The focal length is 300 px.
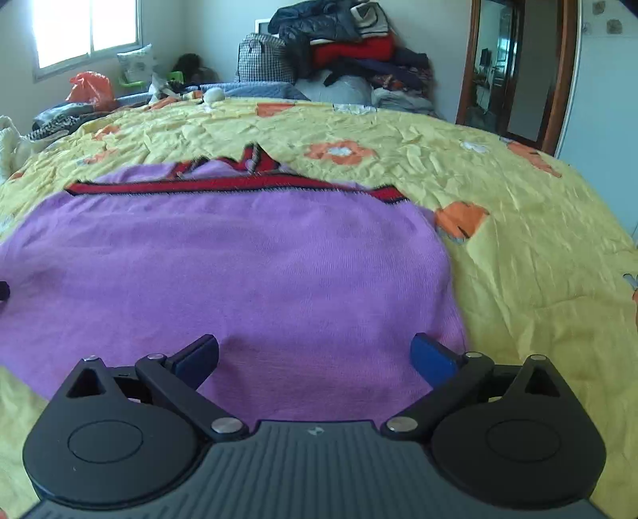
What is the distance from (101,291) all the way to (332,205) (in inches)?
7.64

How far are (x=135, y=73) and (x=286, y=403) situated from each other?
106.17 inches

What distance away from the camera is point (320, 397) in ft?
0.42

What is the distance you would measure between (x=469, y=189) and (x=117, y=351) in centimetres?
37.0

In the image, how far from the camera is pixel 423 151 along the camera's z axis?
403 mm

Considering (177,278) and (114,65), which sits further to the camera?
(114,65)

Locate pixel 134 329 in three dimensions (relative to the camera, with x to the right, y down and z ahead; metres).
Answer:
(-0.111, 0.037, 0.155)

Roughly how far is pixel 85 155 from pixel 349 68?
1763mm

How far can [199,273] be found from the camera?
19.3 cm

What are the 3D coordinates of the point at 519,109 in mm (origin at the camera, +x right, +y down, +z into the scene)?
(2527, -1986, 2684)

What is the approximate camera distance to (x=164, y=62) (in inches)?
80.53

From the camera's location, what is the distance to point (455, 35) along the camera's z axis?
1.52 metres

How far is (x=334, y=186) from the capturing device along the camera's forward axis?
258 millimetres

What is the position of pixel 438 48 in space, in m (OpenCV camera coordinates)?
(0.901, -1.629, 1.617)

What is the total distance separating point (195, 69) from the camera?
2.20m

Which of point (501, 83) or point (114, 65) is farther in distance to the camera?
point (501, 83)

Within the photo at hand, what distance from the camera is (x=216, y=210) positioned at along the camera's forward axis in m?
0.24

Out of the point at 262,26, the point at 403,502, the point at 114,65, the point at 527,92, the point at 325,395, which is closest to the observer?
the point at 403,502

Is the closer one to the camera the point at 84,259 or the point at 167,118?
the point at 84,259

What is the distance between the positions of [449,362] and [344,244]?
4.89 inches

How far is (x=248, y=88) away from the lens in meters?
0.86

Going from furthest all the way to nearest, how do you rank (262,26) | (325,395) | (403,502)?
(262,26), (325,395), (403,502)

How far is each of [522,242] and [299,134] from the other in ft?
1.20
